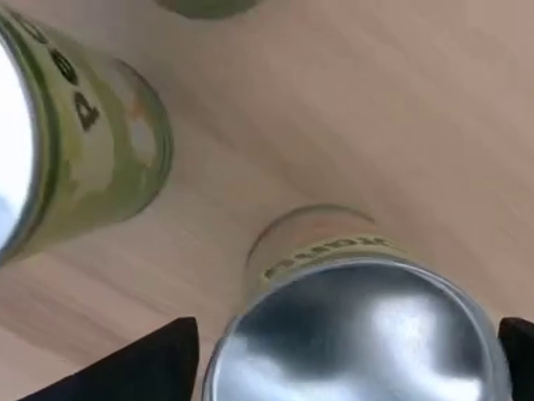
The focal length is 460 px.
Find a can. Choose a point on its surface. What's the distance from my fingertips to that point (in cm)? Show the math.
Where the fingertips would meet: at (357, 336), depth ~ 10.9 cm
Can: at (358, 386), depth ~ 10.0 cm
Forward = object depth - fingertip depth = 10.0 - 10.9 = -0.9 cm
Right of the fingertips ~ -0.1 cm
Down from the fingertips ~ 0.9 cm
Straight-line distance = sqrt(forward**2 + right**2 + down**2) = sqrt((-0.9)**2 + (-0.1)**2 + 0.9**2) = 1.3 cm
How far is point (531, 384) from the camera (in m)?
0.09
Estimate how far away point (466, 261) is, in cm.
20.0
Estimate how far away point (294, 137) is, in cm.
18.5
